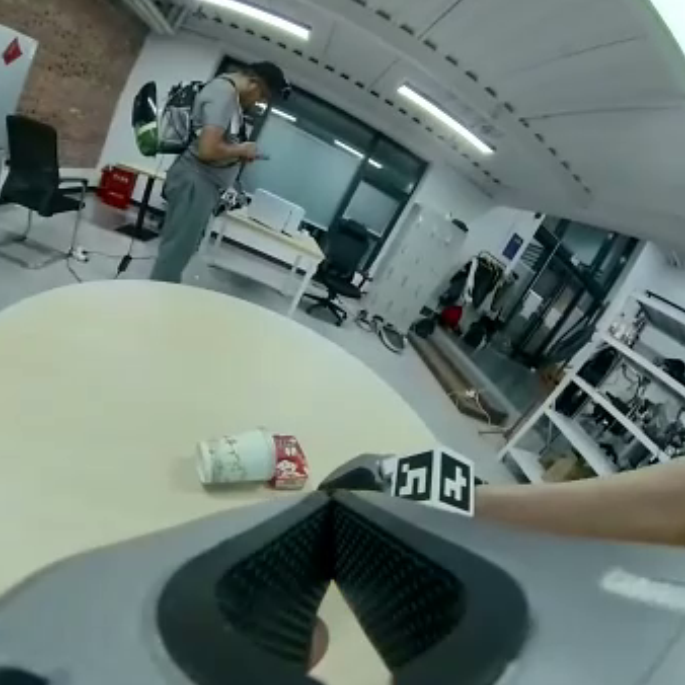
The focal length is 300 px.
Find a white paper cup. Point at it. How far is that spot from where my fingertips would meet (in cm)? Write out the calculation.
Where the fingertips would meet: pixel (340, 487), depth ≈ 11.0 cm
White paper cup: pixel (246, 457), depth ≈ 37.3 cm
Ahead = object depth - fingertip depth = 37.3 - 11.0 = 26.3 cm
Right of the fingertips ≈ -10.3 cm
Down from the fingertips ≈ 8.8 cm
Distance = √(ahead² + right² + down²) = √(26.3² + (-10.3)² + 8.8²) = 29.6 cm
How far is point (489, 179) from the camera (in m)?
4.155
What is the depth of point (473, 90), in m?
2.263
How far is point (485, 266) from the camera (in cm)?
475.6
